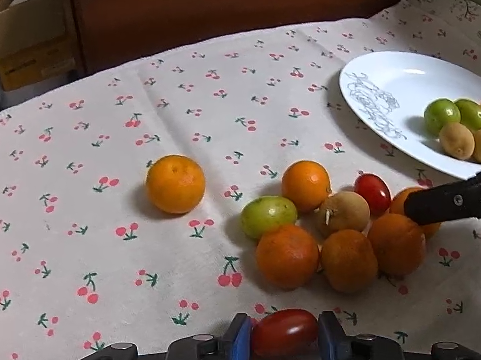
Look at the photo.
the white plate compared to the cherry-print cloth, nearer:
The cherry-print cloth.
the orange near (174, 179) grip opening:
1.3 in.
